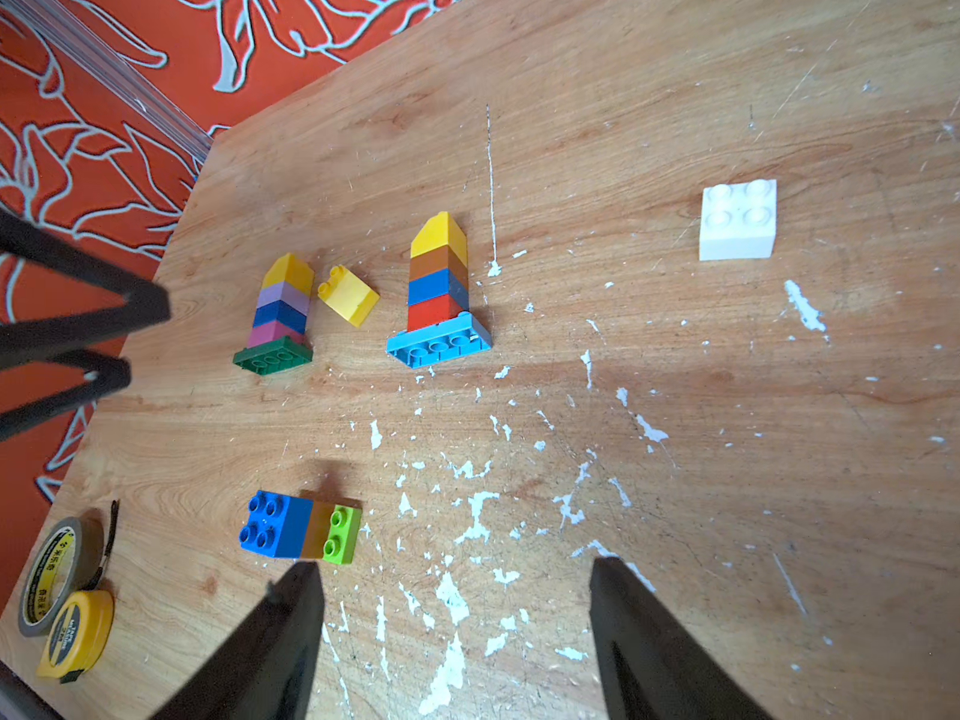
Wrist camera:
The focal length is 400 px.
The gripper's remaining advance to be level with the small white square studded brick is 151 mm.
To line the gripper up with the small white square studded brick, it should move 143 mm to the right and 51 mm up.
